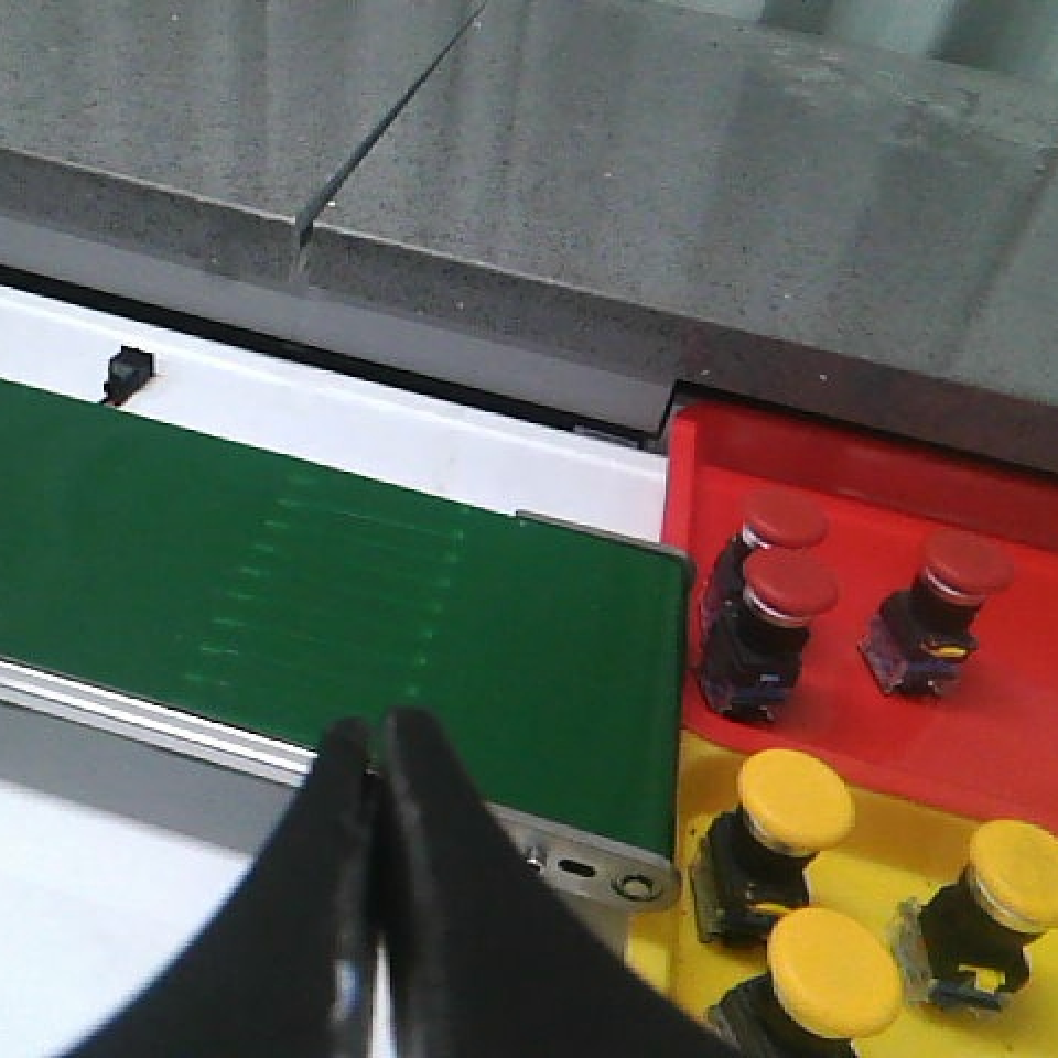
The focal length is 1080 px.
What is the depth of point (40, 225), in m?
0.666
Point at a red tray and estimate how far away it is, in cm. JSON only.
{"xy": [992, 750], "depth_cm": 48.5}
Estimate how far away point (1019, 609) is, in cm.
56.3
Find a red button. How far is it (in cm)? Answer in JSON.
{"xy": [964, 563], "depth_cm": 46.6}
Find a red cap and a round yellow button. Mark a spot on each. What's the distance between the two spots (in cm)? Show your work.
Red cap: at (787, 519), depth ≈ 47.5 cm
Round yellow button: at (836, 986), depth ≈ 31.4 cm
Difference in the image plane ≈ 14.0 cm
Depth difference = 47.5 − 31.4 = 16.1 cm
Straight-line distance = √(difference in the image plane² + depth difference²) = √(14.0² + 16.1²) = 21.3 cm
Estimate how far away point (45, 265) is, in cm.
68.0
